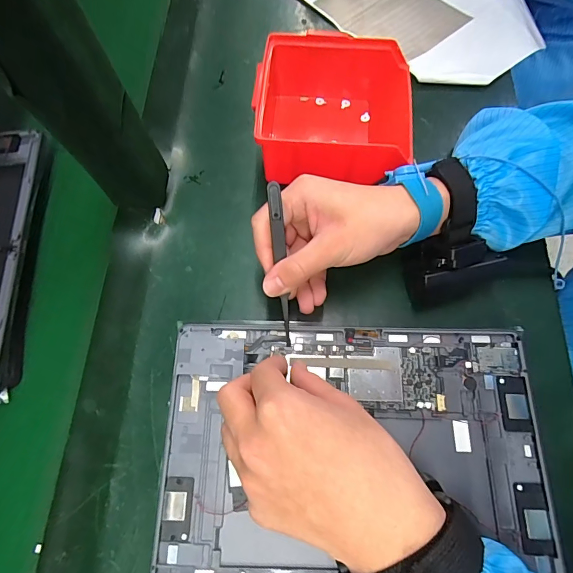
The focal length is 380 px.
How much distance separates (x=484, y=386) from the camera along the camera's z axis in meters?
0.273

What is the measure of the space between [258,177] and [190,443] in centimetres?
24.2

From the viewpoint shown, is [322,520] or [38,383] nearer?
[322,520]

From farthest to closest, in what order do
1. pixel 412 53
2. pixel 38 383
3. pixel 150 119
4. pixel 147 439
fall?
1. pixel 412 53
2. pixel 150 119
3. pixel 38 383
4. pixel 147 439

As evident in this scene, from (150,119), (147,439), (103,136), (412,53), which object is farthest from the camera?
(412,53)

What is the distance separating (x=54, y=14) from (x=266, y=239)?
0.549 feet

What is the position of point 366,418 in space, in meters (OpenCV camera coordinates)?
(0.043, 0.070, 0.201)

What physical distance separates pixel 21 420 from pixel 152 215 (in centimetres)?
20.2

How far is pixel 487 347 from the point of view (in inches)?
11.01

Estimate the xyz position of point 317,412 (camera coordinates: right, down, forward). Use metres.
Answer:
(0.016, 0.063, 0.188)

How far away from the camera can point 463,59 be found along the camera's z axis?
0.412 metres

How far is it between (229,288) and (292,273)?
3.45 inches

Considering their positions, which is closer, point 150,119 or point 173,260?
point 173,260

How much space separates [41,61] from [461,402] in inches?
13.38

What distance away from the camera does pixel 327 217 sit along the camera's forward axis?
0.851 ft

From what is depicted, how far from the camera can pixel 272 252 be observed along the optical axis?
27.0 cm

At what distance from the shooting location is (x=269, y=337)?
0.282 m

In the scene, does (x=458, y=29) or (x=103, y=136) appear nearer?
(x=103, y=136)

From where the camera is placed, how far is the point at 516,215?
0.280 m

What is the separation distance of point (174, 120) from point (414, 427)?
1.164 ft

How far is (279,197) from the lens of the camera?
263 mm

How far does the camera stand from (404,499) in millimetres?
170

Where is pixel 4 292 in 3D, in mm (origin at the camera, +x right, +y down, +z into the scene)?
(-234, 5, 312)
